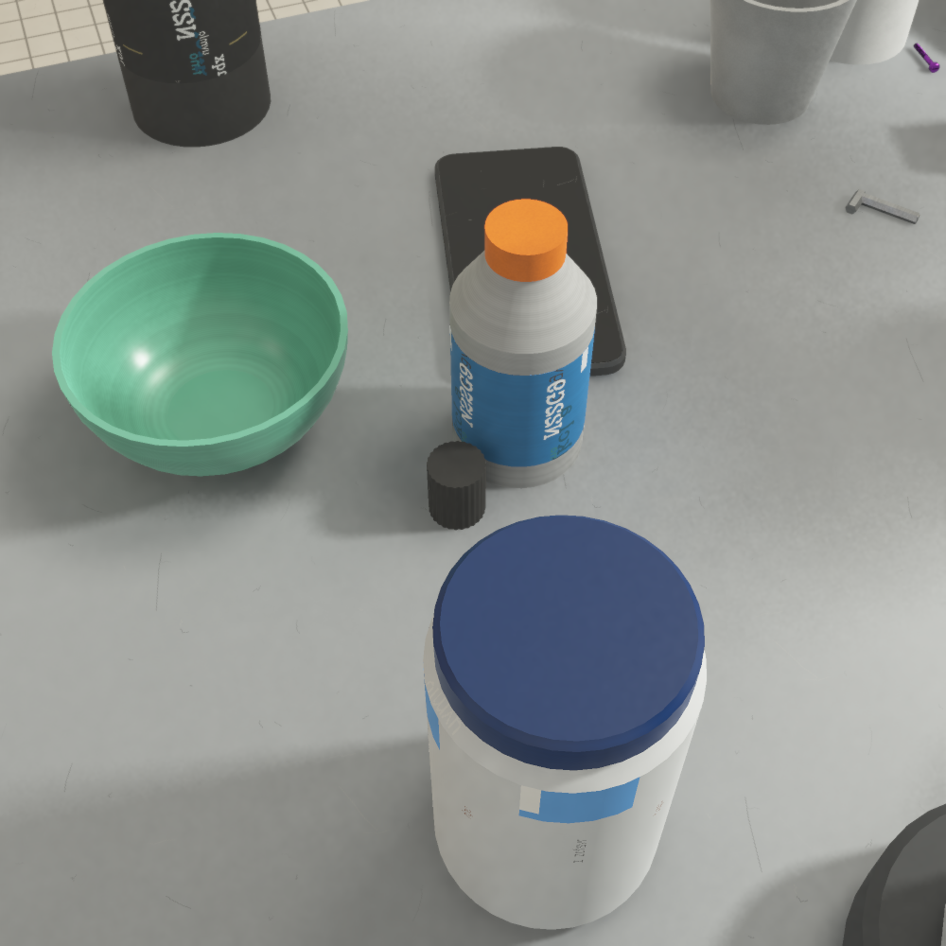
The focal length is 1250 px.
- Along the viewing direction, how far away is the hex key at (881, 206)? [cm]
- 63.1 cm.
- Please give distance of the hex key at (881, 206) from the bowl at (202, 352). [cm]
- 34.5 cm.
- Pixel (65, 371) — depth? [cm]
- 50.6 cm.
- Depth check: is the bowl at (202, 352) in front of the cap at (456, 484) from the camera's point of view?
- No.
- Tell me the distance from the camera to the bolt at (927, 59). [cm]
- 70.7 cm.
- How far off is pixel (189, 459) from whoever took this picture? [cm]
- 48.3 cm.
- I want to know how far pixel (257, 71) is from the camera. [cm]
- 66.0 cm.
